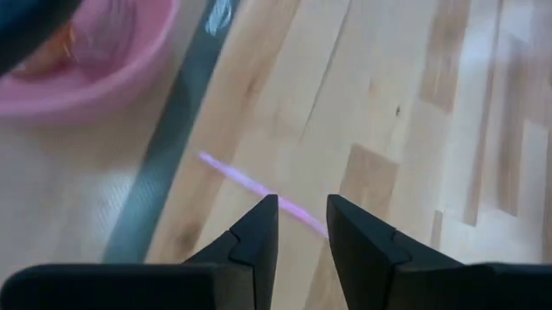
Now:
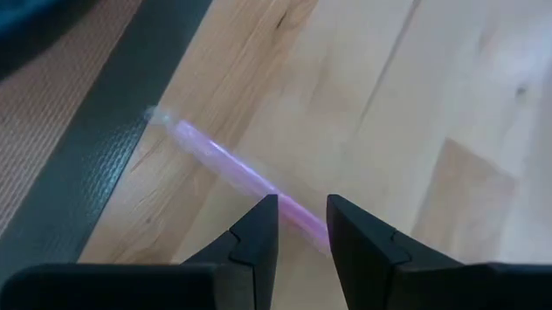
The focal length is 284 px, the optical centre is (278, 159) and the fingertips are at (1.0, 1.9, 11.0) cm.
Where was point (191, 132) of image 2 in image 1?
[207, 157]
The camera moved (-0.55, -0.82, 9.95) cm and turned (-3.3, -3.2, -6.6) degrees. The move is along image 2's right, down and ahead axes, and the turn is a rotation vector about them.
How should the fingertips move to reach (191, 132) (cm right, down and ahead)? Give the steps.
In image 1: (207, 157)
Lens distortion: small
Corrected for the turn = (207, 157) rotated by (3.3, 3.2, 6.6) degrees = (225, 134)
Disparity in x = 225 − 191 = 34 px
Pixels from centre = 225 − 278 = -53 px
Depth = (focal length × move right − pixels from centre × move ahead) ÷ disparity = (284 × (-0.55) − (-53) × 9.95) ÷ 34 = (-156.2 − (-527.35)) ÷ 34 = 371.15 ÷ 34 = 10.9 cm
Right of the camera = (x − centre x) × depth ÷ focal length = (191 − 278) × 10.9 ÷ 284 = -3.3 cm
Down from the camera = (y − centre y) × depth ÷ focal length = (132 − 159) × 10.9 ÷ 284 = -1.0 cm
From the fingertips = (right, down, depth) − fingertips = (-3.3, -1.0, 10.9) − (1.0, 1.9, 11.0) = (-4.3, -2.9, -0.1) cm
Between the fingers? no
